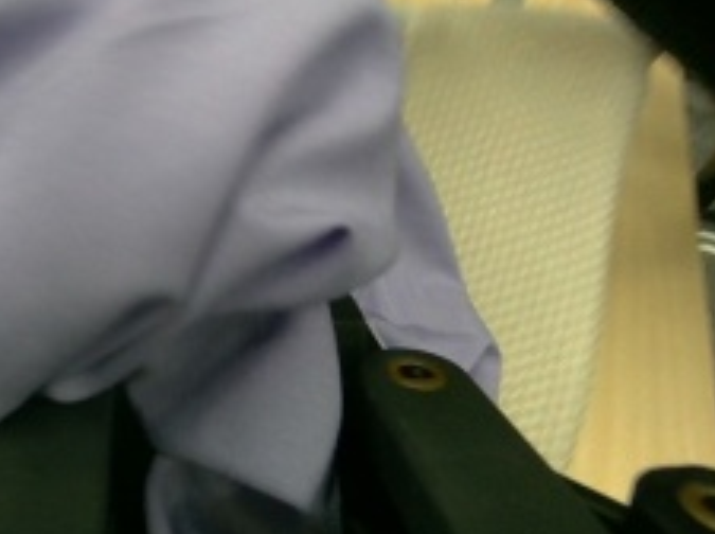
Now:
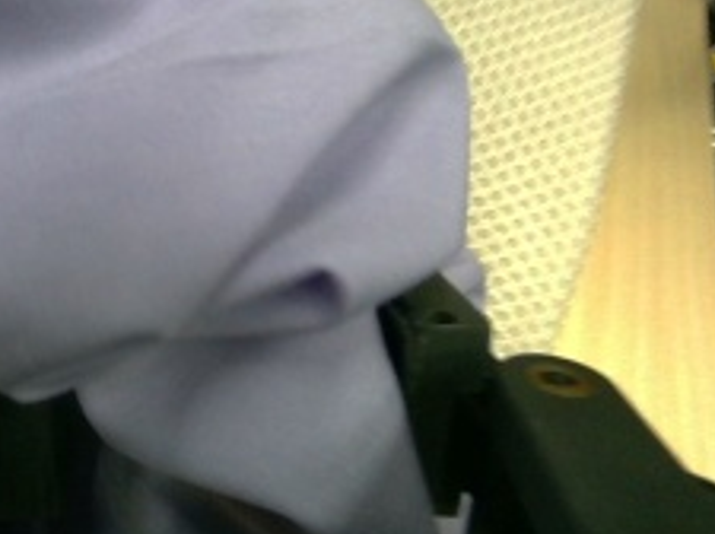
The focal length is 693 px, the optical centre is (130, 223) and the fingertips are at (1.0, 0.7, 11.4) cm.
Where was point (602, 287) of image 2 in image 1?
[605, 430]
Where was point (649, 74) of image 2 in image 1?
[643, 241]
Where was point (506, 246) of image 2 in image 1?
[519, 386]
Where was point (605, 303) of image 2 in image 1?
[608, 445]
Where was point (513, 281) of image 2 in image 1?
[528, 416]
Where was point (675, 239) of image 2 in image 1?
[672, 390]
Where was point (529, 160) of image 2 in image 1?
[533, 315]
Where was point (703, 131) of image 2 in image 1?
[698, 289]
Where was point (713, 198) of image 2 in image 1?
[707, 353]
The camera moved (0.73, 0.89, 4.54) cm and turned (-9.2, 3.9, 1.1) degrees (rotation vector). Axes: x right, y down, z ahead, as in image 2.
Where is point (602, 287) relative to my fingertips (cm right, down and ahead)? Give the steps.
Same point in image 1: (605, 430)
Lens distortion: small
With the camera's turn undone = (605, 430) rotated by (9.2, -3.9, -1.1) degrees = (528, 299)
Disparity in x = 528 - 602 = -74 px
Pixels from centre = 528 - 130 = 398 px
Depth = (focal length × move right - pixels from centre × move ahead) / disparity = (693 × 0.73 - 398 × 4.54) / (-74) = (505.89 - 1806.92) / (-74) = -1301.03 / (-74) = 17.6 cm
Right of the camera = (x - centre x) × depth / focal length = (602 - 130) × 17.6 / 693 = 12.0 cm
Down from the camera = (y - centre y) × depth / focal length = (287 - 223) × 17.6 / 693 = 1.6 cm
From the fingertips = (right, down, depth) - fingertips = (12.0, 1.6, 17.6) - (1.0, 0.7, 11.4) = (11.0, 0.9, 6.2) cm
Between the fingers? no
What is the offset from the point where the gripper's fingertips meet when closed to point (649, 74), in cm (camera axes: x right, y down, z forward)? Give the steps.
Same point in image 1: (643, 241)
Lens distortion: small
With the camera's turn undone = (643, 241) rotated by (9.2, -3.9, -1.1) degrees = (577, 122)
Disparity in x = 577 - 649 = -72 px
Pixels from centre = 577 - 130 = 447 px
Depth = (focal length × move right - pixels from centre × move ahead) / disparity = (693 × 0.73 - 447 × 4.54) / (-72) = (505.89 - 2029.38) / (-72) = -1523.49 / (-72) = 21.2 cm
Right of the camera ≈ 16.1 cm
Down from the camera ≈ -4.6 cm
From the fingertips = (right, down, depth) - fingertips = (16.1, -4.6, 21.2) - (1.0, 0.7, 11.4) = (15.1, -5.3, 9.8) cm
Between the fingers? no
